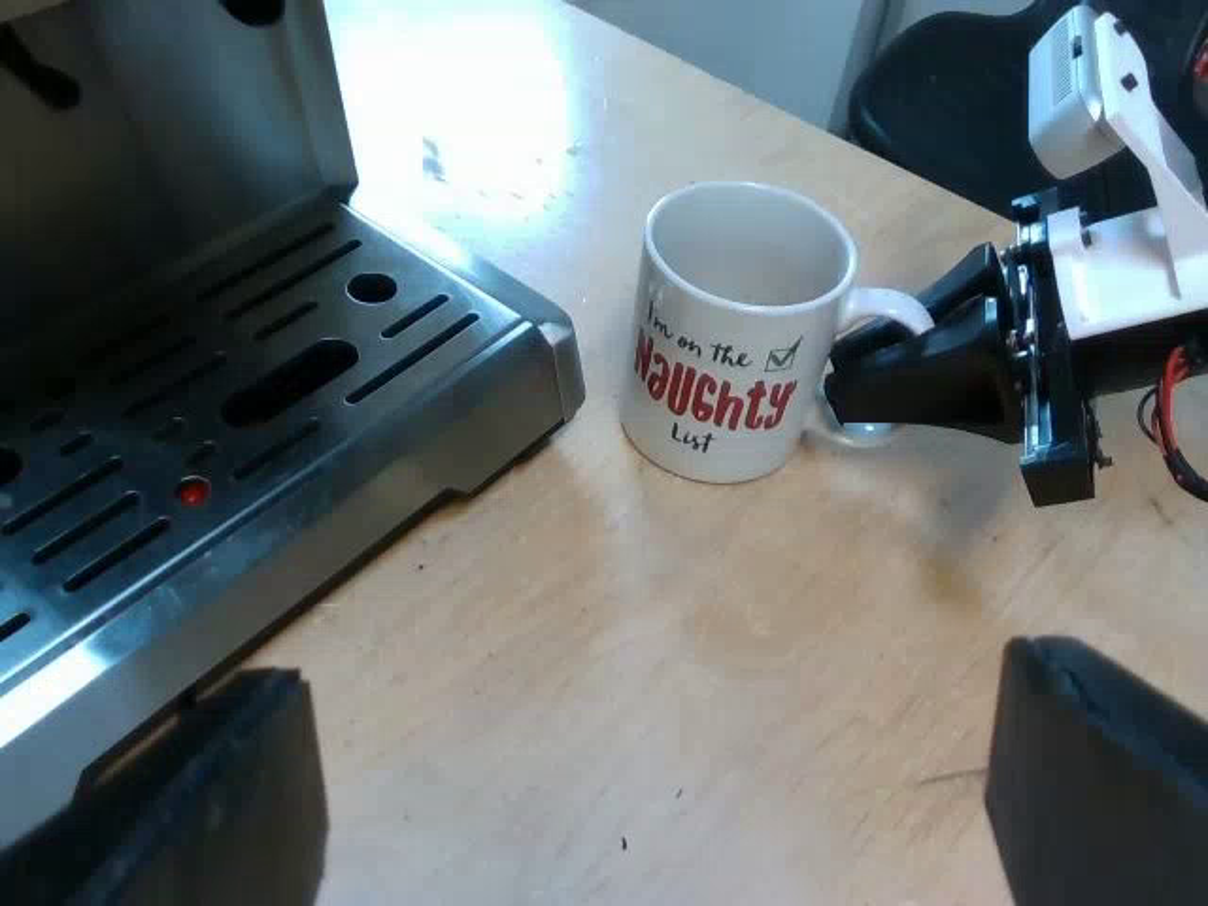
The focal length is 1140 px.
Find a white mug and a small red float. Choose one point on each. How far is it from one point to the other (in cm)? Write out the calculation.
White mug: at (740, 340), depth ≈ 40.4 cm
Small red float: at (193, 491), depth ≈ 36.9 cm
Difference in the image plane ≈ 18.7 cm
Depth difference = 40.4 - 36.9 = 3.5 cm
Total distance = sqrt(difference in the image plane^2 + depth difference^2) = sqrt(18.7^2 + 3.5^2) = 19.0 cm
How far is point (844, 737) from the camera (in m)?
0.40
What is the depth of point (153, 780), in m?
0.09
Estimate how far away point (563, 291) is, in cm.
54.7
